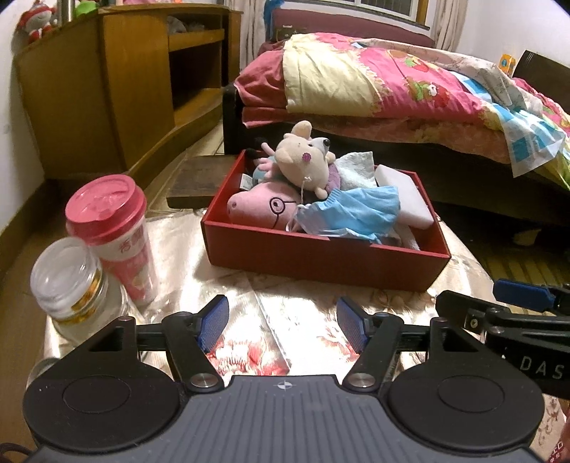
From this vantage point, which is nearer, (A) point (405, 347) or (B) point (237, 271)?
(A) point (405, 347)

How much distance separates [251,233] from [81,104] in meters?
0.701

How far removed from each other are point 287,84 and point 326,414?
532mm

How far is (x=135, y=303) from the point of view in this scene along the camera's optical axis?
261mm

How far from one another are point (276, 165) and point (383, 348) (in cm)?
29.1

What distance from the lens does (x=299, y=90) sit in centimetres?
45.4

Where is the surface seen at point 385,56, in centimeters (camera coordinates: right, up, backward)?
(23.2, 42.1, -47.2)

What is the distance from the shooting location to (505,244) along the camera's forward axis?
0.792 metres

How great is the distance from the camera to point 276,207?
0.310 metres

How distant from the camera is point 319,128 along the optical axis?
508 mm

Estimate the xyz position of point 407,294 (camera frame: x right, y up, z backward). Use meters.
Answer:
(0.156, -0.069, -0.308)

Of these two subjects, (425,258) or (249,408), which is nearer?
(249,408)

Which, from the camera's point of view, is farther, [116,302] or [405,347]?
[116,302]

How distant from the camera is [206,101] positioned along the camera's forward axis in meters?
1.170

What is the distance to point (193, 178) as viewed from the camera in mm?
475

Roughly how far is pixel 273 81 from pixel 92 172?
0.657 m

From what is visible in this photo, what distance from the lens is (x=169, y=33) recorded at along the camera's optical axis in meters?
0.676

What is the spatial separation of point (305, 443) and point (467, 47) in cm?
358.0

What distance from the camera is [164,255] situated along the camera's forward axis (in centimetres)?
32.8

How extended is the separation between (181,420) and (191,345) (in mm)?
34

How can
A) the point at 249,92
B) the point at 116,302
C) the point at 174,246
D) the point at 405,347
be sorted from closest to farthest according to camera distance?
1. the point at 405,347
2. the point at 116,302
3. the point at 174,246
4. the point at 249,92

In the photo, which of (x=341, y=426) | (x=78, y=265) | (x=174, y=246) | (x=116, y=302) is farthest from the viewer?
(x=174, y=246)

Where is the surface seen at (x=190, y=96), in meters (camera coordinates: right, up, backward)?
(-0.511, 0.785, -1.235)
